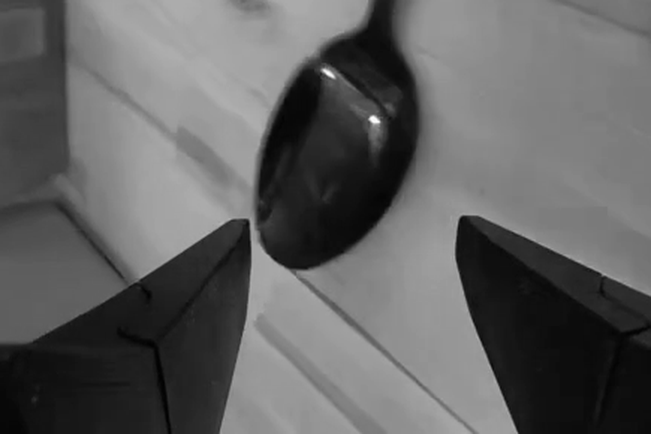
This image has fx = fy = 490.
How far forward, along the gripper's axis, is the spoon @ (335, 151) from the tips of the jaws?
30 millimetres forward.
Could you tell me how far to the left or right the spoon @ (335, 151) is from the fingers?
From here, 6 millimetres to the left.
